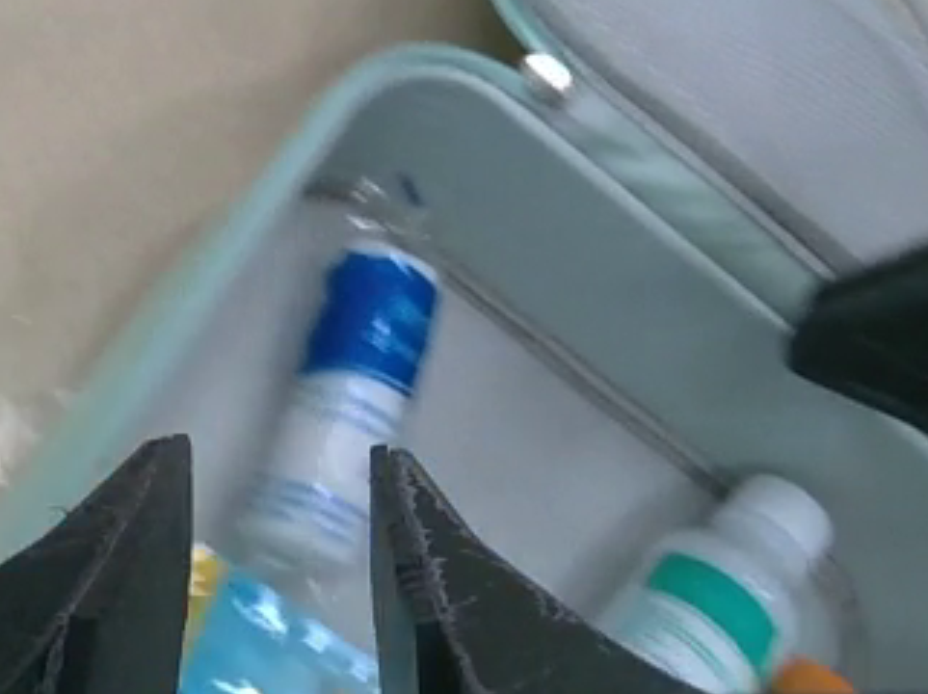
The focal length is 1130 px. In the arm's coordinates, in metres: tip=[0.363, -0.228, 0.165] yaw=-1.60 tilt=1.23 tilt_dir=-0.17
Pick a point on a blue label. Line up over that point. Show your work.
Blue label: at (368, 331)
Going straight down, the gripper lands at: (73, 577)
Error right in the image: about 0.063 m
Error up in the image: about 0.061 m
Image right, in the arm's axes = (cos(yaw), sin(yaw)) = (cos(-1.60), sin(-1.60)) = (-0.029, -1.000)
Image up, in the arm's axes = (-sin(yaw), cos(yaw)) = (1.000, -0.029)
Move = error right * image right + error up * image up = 0.063 * (-0.029, -1.000) + 0.061 * (1.000, -0.029) = (0.059, -0.065) m
Target = tip + move = (0.363, -0.228) + (0.059, -0.065) = (0.422, -0.293) m
Length of the move = sqrt(0.059^2 + (-0.065)^2) = 0.088 m
Already lined up (within 0.02 m)? 0.088 >= 0.02, so no
